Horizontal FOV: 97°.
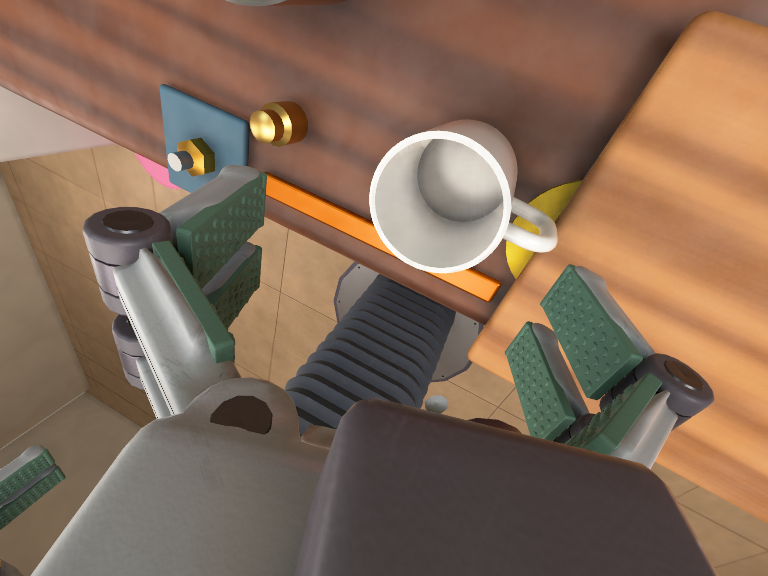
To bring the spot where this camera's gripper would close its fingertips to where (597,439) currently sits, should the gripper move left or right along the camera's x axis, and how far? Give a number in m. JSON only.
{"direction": "right", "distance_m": 0.034}

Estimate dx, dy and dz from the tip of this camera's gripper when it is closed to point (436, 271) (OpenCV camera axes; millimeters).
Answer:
(28, -6, 97)

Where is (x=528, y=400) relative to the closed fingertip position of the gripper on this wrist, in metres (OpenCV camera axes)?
(0.047, 0.047, -0.008)

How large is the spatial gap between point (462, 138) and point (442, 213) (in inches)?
4.73

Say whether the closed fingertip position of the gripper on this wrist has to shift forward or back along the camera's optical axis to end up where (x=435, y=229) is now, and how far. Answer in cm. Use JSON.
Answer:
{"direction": "forward", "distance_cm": 14.9}

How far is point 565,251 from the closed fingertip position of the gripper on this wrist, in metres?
0.183

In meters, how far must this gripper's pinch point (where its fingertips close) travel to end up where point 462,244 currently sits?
0.135

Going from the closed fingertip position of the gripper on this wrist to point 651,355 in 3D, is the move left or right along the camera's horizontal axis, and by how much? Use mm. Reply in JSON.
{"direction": "right", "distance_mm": 64}

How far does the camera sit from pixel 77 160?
1939 millimetres

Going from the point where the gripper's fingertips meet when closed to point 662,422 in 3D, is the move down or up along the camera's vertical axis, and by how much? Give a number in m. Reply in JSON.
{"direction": "down", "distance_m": 0.037}

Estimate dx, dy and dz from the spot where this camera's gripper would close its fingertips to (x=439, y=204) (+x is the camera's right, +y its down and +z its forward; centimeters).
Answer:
(4.2, -6.9, 16.6)

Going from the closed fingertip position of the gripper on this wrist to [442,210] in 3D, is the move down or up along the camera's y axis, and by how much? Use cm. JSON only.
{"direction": "up", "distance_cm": 6.4}

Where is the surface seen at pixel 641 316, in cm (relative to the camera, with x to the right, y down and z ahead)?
(19.8, 2.2, 26.1)

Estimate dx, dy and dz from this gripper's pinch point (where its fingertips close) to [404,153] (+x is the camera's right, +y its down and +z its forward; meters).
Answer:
(0.006, -0.086, 0.094)

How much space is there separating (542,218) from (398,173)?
0.363 ft

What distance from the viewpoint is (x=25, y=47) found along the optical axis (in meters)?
0.405

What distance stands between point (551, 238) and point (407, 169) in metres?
0.120

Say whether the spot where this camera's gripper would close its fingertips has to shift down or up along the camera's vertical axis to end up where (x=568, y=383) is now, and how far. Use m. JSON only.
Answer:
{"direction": "down", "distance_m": 0.039}

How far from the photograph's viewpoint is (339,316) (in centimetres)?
138.7

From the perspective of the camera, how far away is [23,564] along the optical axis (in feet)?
9.213
